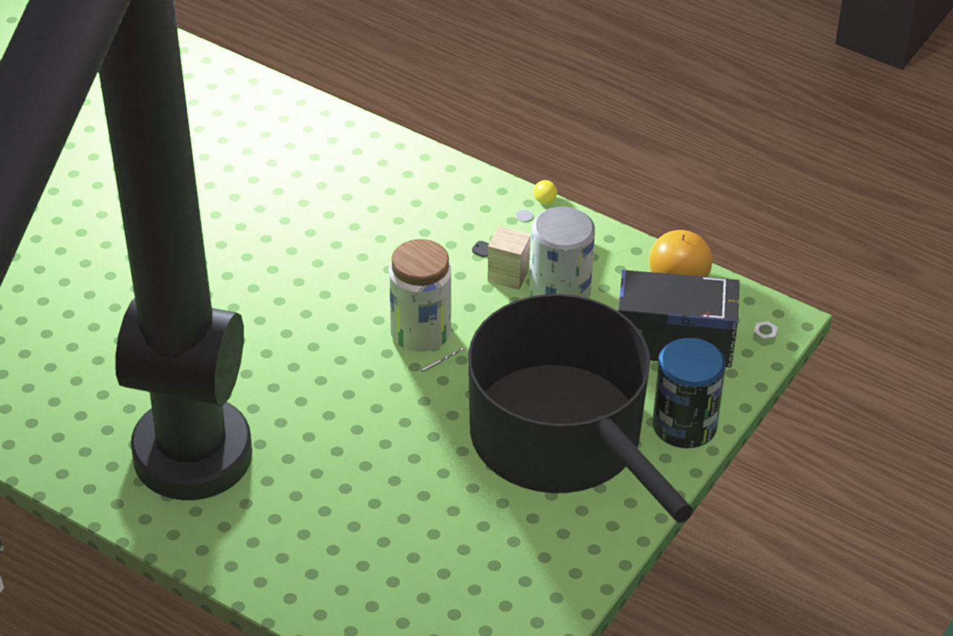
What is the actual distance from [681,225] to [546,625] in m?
1.494

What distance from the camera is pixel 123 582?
10.461 ft

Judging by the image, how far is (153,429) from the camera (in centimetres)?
247.7

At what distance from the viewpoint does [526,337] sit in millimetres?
2557

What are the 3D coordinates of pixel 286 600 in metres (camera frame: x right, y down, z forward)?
(-0.201, 0.298, 2.357)

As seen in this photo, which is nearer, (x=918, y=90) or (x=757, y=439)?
(x=757, y=439)

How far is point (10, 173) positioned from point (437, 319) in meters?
0.819

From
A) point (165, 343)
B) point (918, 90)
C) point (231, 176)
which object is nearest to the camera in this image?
point (165, 343)

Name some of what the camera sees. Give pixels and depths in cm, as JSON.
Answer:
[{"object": "jar", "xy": [420, 295], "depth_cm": 254.0}, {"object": "block", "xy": [508, 258], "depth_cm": 265.7}]

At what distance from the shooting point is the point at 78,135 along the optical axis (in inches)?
113.19

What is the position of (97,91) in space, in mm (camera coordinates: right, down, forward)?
(-499, -298, 2938)

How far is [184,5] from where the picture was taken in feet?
13.541

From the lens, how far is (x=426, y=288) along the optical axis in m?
2.537

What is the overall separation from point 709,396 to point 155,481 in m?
0.613

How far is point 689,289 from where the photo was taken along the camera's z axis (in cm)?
258.0

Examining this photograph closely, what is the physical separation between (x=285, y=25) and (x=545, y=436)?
1.866 metres

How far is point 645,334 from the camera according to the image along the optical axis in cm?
257.7

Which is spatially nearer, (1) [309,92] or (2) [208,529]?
(2) [208,529]
